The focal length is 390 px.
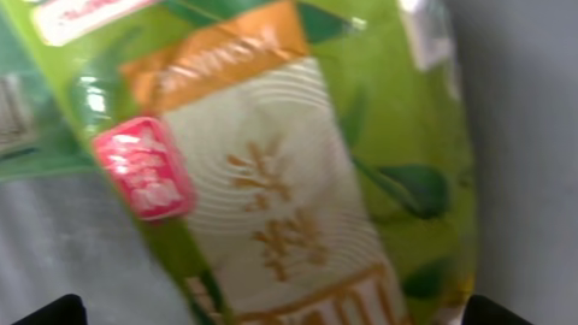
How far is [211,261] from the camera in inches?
2.29

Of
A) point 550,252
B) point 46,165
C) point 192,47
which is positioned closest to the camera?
point 192,47

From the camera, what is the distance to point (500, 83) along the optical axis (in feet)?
0.298

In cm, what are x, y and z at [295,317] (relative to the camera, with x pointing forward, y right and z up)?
(6.1, 0.1, -2.4)

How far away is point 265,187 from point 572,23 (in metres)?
0.077

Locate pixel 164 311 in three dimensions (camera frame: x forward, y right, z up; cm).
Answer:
(11.6, -3.8, -4.6)

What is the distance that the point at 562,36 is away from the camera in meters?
0.087

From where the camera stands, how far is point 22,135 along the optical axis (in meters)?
0.076

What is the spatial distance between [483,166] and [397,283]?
50 mm

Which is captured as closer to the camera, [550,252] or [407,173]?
[407,173]

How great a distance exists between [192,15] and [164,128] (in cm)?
1.6

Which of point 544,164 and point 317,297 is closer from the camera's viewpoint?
point 317,297

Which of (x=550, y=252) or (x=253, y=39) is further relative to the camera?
(x=550, y=252)

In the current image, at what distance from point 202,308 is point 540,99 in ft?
0.281

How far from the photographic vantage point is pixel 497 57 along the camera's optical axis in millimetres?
89

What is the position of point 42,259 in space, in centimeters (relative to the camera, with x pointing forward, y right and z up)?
(11.2, -7.5, -2.9)

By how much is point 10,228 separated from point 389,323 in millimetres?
109

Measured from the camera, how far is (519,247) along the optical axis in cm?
10.4

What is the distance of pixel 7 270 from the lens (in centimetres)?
11.4

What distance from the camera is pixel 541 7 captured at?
8.6cm

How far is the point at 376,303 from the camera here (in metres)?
0.062

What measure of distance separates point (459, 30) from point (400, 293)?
5.8 centimetres

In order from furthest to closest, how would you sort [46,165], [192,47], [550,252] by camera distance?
[550,252] > [46,165] > [192,47]
